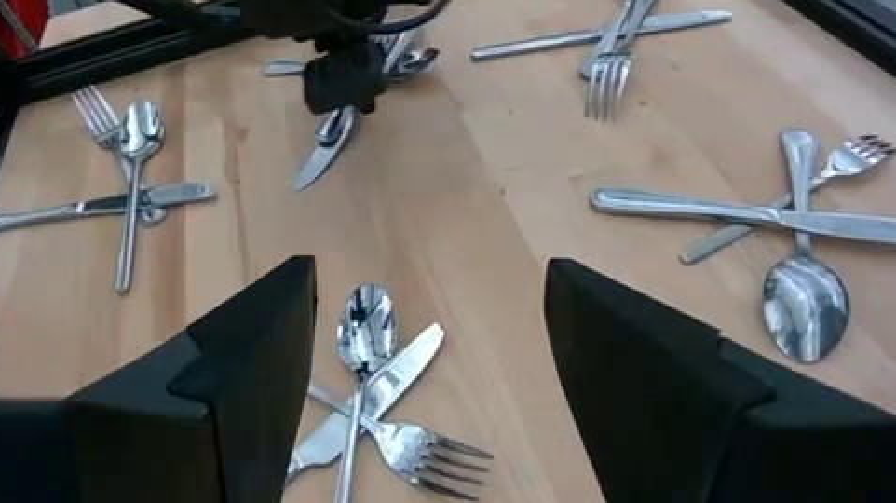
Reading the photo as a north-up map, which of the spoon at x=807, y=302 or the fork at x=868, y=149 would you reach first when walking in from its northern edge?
the fork

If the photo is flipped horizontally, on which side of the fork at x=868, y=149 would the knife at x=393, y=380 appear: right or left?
right

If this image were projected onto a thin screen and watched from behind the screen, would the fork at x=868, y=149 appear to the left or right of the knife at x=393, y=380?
left

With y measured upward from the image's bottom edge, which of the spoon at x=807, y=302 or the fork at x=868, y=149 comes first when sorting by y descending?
the fork

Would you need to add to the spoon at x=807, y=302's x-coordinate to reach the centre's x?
no

